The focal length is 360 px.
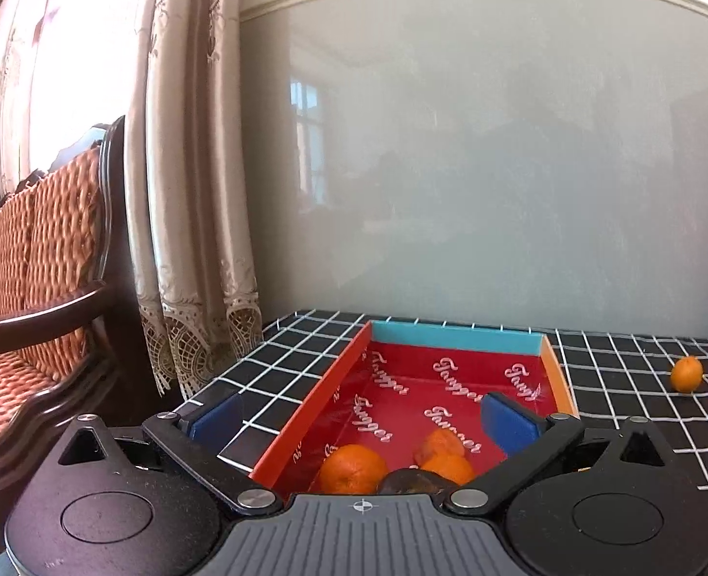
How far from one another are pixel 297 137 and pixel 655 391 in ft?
1.952

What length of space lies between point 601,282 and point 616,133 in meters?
0.215

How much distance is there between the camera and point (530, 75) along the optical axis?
0.395 meters

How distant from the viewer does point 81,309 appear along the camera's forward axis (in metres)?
0.458

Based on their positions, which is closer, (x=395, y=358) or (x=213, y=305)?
(x=395, y=358)

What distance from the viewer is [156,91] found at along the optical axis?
425 millimetres

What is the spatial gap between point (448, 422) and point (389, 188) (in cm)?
34.8

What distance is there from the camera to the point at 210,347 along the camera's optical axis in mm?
559

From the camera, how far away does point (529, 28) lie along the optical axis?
0.372 metres

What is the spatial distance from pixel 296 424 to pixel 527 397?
21.6 centimetres

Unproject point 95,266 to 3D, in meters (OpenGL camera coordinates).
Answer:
(-0.487, 0.047, -0.559)

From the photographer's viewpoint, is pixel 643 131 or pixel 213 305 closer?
pixel 643 131

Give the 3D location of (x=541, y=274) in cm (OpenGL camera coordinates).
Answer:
(26.0, 2.2, -46.1)

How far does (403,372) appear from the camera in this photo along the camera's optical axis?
0.343 metres

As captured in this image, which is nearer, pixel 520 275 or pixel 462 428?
pixel 462 428

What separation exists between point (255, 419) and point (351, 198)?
358 millimetres

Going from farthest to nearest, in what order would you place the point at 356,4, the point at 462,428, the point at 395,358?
the point at 356,4 → the point at 395,358 → the point at 462,428

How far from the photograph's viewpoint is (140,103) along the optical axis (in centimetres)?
44.3

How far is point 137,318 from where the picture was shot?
0.572m

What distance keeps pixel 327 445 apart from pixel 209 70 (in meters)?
0.548

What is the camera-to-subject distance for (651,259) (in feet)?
1.275

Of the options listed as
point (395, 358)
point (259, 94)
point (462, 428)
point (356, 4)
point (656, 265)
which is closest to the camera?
point (462, 428)

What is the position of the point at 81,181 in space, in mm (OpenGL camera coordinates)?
(-563, 228, -572)
